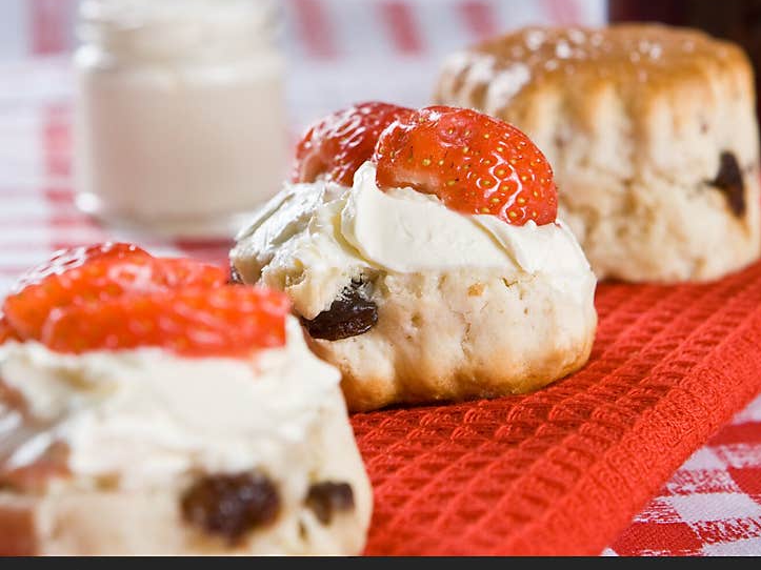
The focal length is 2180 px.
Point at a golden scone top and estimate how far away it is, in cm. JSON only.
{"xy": [584, 61], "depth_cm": 45.5}
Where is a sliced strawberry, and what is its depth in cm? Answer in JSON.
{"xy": [175, 323], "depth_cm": 32.1}
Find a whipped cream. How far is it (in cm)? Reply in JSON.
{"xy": [389, 241], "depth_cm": 37.3}
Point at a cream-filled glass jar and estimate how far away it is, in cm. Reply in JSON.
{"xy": [179, 102], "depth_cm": 53.0}
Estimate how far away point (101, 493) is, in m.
0.312
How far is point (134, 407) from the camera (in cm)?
31.5
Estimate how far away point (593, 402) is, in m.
0.374
